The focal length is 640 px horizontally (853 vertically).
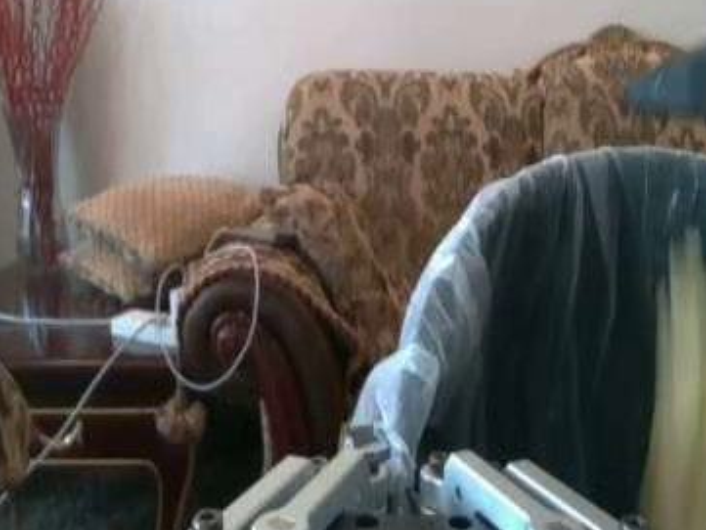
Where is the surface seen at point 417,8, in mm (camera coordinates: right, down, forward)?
(210, -631, 2054)

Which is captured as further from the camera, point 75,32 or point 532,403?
point 75,32

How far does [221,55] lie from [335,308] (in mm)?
1006

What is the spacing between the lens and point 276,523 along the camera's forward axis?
0.150m

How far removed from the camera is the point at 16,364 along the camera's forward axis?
1408mm

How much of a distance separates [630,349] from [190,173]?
6.710 ft

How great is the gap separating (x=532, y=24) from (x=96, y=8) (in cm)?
144.8

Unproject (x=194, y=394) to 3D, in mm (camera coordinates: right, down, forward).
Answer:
(-323, 196, 1310)

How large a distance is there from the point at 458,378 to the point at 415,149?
1619mm

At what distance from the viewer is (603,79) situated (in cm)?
180.3

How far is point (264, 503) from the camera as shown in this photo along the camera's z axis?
0.157 metres

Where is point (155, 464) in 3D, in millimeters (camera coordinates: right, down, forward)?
(-433, 326, 1413)

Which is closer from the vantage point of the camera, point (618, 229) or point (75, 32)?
point (618, 229)

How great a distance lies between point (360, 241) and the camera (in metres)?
1.452

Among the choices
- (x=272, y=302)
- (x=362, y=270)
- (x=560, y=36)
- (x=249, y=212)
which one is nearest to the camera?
(x=272, y=302)

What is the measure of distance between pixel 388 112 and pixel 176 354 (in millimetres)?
825

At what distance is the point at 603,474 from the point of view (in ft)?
0.861

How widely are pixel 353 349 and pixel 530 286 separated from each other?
43.83 inches

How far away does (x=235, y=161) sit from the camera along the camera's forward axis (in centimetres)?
215.6

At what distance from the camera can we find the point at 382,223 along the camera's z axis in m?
1.800

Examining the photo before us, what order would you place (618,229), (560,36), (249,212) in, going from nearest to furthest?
1. (618,229)
2. (249,212)
3. (560,36)

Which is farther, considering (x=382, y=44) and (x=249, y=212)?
(x=382, y=44)

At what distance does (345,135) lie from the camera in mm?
1812
